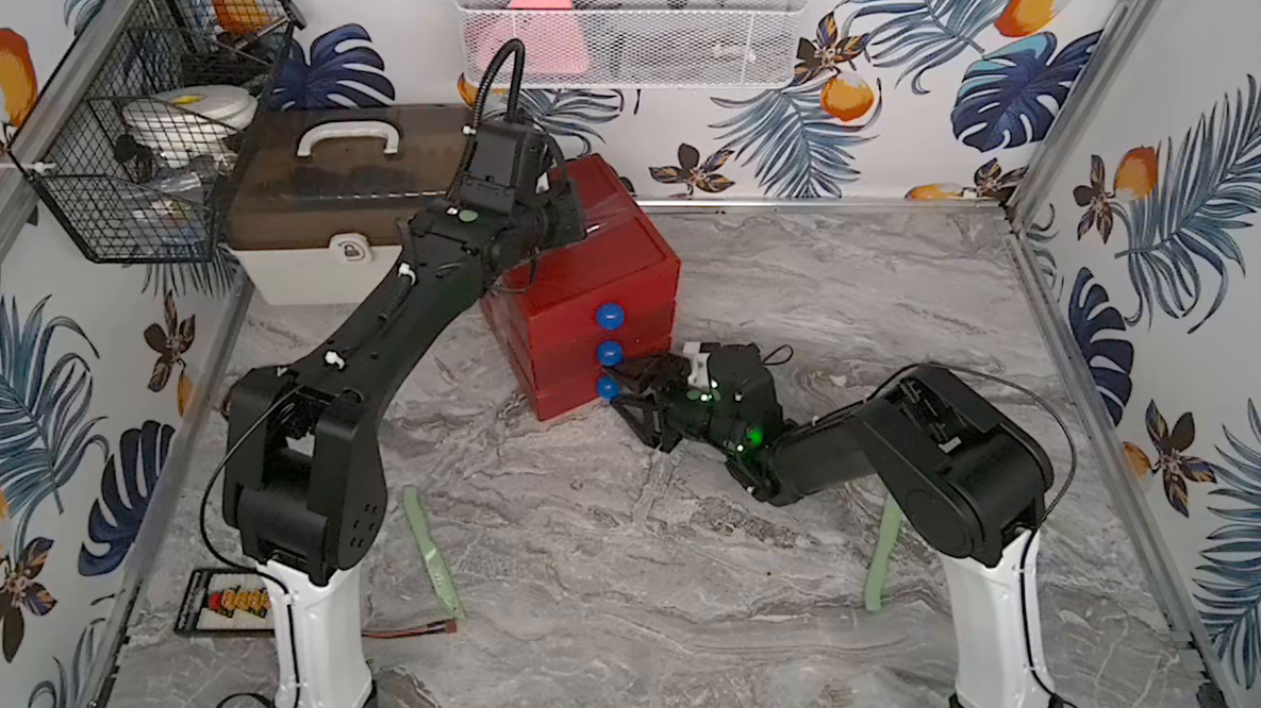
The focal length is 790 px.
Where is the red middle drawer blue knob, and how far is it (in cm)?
(620, 342), 92.7 cm
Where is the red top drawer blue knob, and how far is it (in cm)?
(617, 308), 87.1 cm
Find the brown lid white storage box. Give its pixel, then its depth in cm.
(322, 206), 98.9 cm
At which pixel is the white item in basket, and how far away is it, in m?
(198, 128), 0.817 m
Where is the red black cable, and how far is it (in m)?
(447, 624), 0.849 m
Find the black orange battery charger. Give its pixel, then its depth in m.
(212, 605), 0.842 m
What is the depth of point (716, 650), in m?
0.832
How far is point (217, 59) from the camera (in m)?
0.952
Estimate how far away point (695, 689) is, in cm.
80.9
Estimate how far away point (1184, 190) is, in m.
0.923
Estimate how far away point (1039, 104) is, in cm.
113.7
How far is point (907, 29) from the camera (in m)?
1.035
